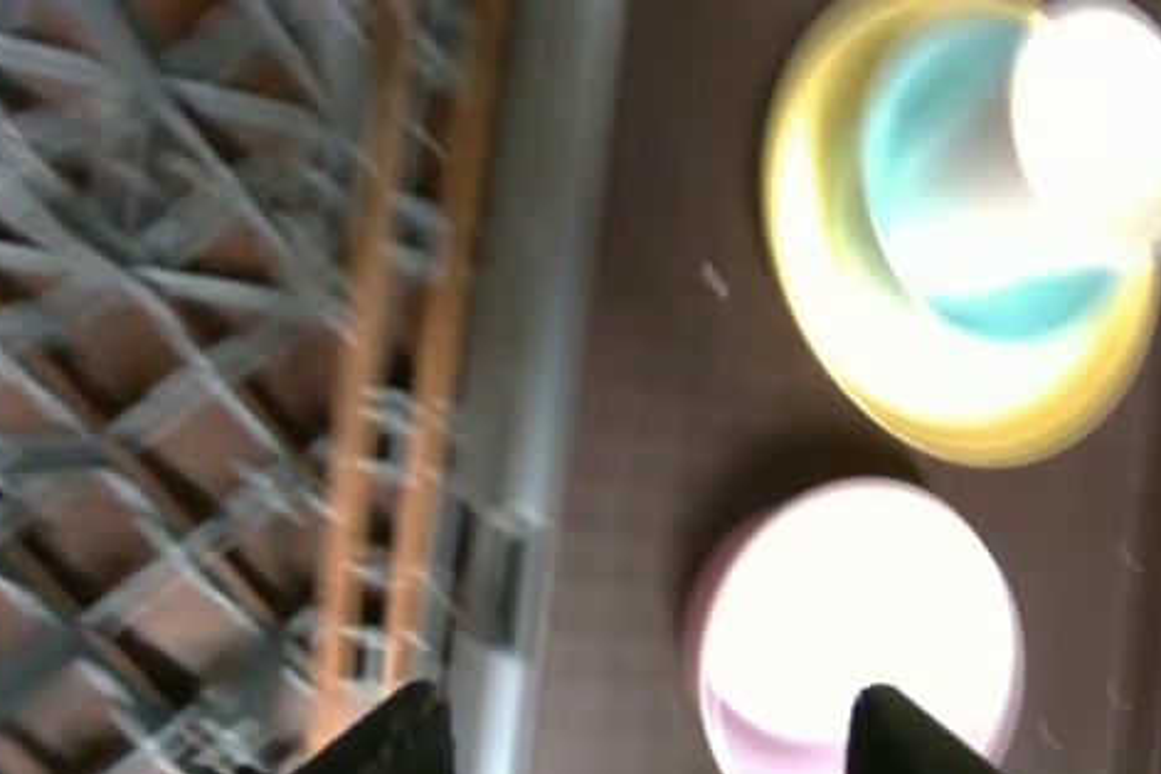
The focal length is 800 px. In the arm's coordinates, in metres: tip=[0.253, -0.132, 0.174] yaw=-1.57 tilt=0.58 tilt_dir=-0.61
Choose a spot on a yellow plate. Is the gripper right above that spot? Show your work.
Yellow plate: at (992, 403)
Where the gripper would land: (482, 588)
Gap right in the picture ≈ 0.216 m
Gap up in the picture ≈ 0.055 m
Picture right, in the arm's axes = (cos(yaw), sin(yaw)) = (cos(-1.57), sin(-1.57)) = (0.001, -1.000)
Picture up, in the arm's axes = (-sin(yaw), cos(yaw)) = (1.000, 0.001)
Move = gap right × picture right + gap up × picture up = 0.216 × (0.001, -1.000) + 0.055 × (1.000, 0.001) = (0.055, -0.216) m
New position = tip + move = (0.253, -0.132) + (0.055, -0.216) = (0.308, -0.348) m
Distance to move = √(0.055² + (-0.216)²) = 0.223 m
Lined up (within 0.02 m)? 0.223 ≥ 0.02, so no
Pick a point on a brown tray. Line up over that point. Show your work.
Brown tray: at (718, 427)
Where the gripper would land: (482, 588)
Gap right in the picture ≈ 0.098 m
Gap up in the picture ≈ 0.043 m
Picture right, in the arm's axes = (cos(yaw), sin(yaw)) = (cos(-1.57), sin(-1.57)) = (0.001, -1.000)
Picture up, in the arm's axes = (-sin(yaw), cos(yaw)) = (1.000, 0.001)
Move = gap right × picture right + gap up × picture up = 0.098 × (0.001, -1.000) + 0.043 × (1.000, 0.001) = (0.043, -0.098) m
New position = tip + move = (0.253, -0.132) + (0.043, -0.098) = (0.296, -0.230) m
Distance to move = √(0.043² + (-0.098)²) = 0.107 m
Lined up already (within 0.02 m)? 0.107 ≥ 0.02, so no
